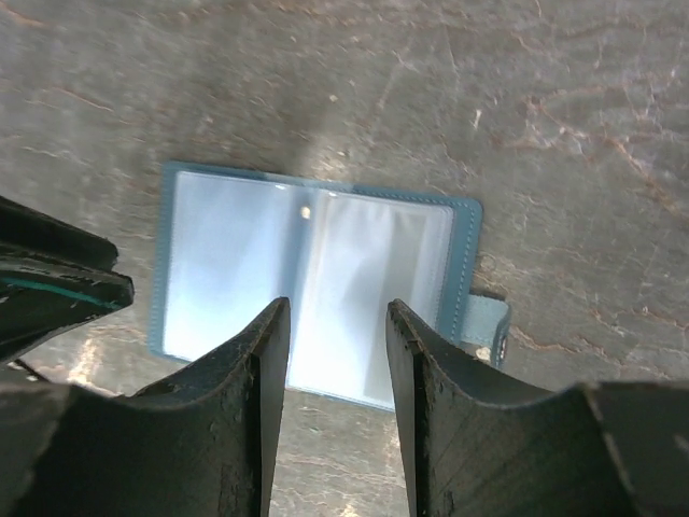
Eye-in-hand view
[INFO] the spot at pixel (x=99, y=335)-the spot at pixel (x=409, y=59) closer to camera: the spot at pixel (x=409, y=59)
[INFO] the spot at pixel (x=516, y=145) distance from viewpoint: 18 cm
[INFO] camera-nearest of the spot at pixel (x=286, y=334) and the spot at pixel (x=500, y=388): the spot at pixel (x=500, y=388)
